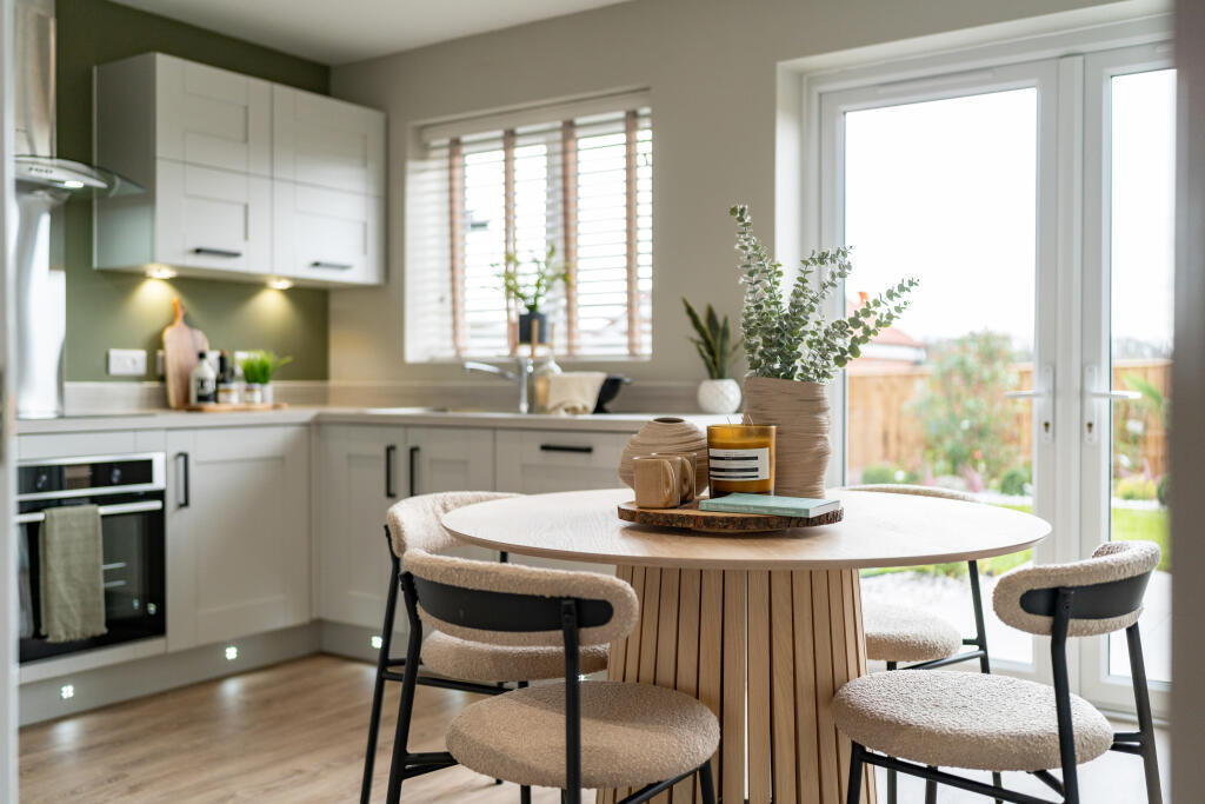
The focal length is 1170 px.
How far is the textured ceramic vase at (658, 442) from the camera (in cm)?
221.0
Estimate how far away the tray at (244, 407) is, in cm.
443.2
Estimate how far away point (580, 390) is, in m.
3.967
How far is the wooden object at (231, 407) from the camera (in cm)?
443.2
